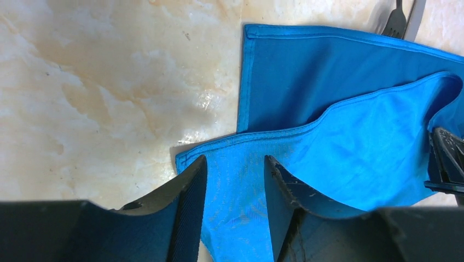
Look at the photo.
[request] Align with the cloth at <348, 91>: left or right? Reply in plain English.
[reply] Easy: right.
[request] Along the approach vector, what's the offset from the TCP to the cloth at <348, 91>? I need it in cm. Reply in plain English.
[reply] 11 centimetres ahead.
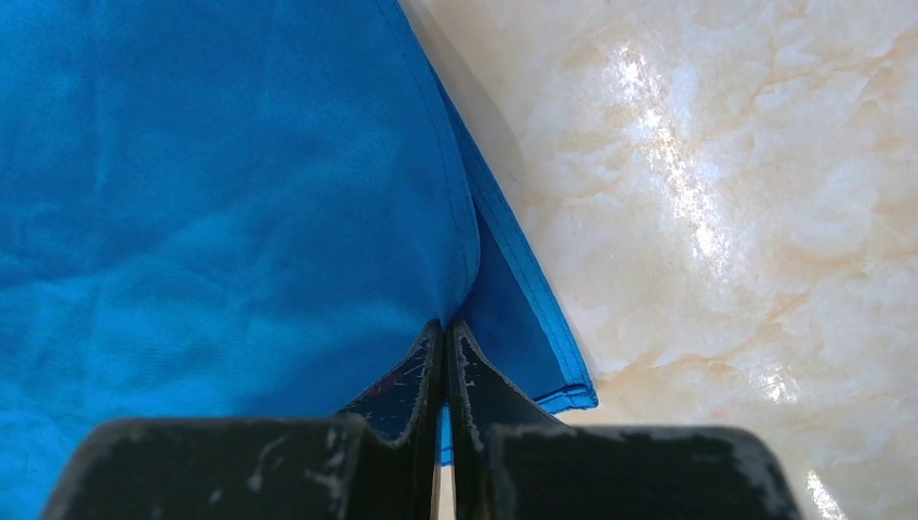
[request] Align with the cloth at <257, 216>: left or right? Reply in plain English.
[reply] Easy: left.
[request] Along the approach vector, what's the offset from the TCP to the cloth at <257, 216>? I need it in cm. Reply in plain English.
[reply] 4 centimetres ahead.
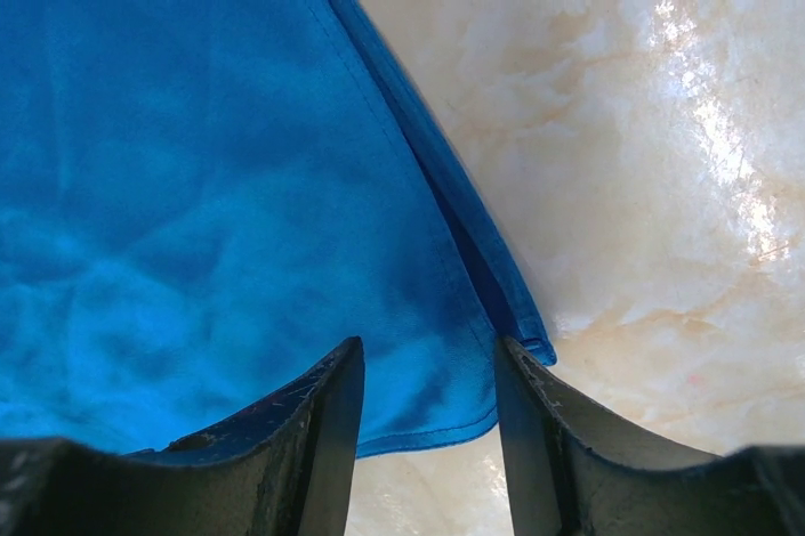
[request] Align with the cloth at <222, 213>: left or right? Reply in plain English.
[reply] Easy: left.
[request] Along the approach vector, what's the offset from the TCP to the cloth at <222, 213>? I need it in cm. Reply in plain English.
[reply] 5 centimetres ahead.
